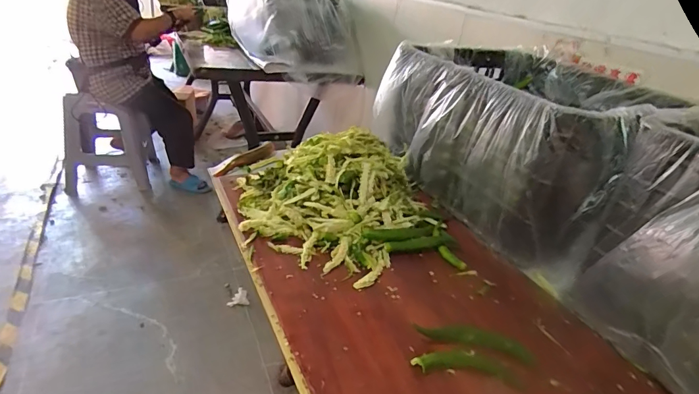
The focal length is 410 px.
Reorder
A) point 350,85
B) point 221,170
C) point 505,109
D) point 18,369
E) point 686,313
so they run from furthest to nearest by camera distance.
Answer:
point 350,85 → point 18,369 → point 221,170 → point 505,109 → point 686,313

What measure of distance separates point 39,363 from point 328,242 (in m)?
1.148

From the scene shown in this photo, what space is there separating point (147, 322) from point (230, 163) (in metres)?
0.832

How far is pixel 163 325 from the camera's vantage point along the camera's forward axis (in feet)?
4.498

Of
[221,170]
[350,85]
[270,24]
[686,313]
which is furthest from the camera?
[350,85]

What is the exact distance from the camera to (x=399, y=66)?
809 millimetres

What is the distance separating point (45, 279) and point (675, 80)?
1.923m

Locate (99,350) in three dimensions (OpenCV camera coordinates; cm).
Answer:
(-78.1, 47.9, 127.3)

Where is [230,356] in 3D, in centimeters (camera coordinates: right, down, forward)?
(-37.6, 50.5, 128.8)

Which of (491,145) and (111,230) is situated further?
(111,230)

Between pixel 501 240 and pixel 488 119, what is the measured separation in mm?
217

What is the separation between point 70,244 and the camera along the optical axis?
165.1 centimetres

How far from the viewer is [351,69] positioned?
67.54 inches

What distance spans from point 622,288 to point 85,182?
2.240 meters

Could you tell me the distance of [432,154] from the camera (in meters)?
0.766

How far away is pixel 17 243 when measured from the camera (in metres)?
1.644

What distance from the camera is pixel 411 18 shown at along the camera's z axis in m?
1.538

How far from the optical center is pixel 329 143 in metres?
0.736

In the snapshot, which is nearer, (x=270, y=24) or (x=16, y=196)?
(x=270, y=24)

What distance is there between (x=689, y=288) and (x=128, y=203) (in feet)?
6.743

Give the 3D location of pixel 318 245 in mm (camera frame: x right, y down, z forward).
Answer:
(-49, 76, 642)

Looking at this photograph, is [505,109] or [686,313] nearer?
[686,313]

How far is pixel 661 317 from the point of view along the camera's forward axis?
0.433 metres
